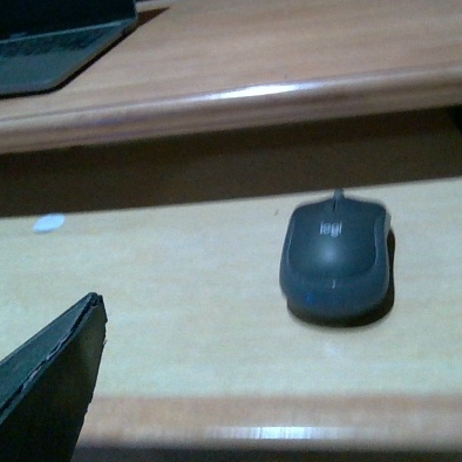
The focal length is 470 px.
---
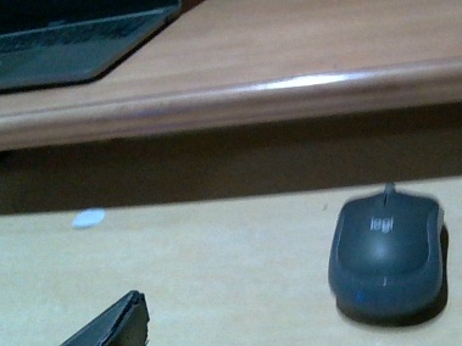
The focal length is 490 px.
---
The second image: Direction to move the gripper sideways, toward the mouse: right.
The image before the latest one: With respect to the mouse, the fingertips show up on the left side of the frame.
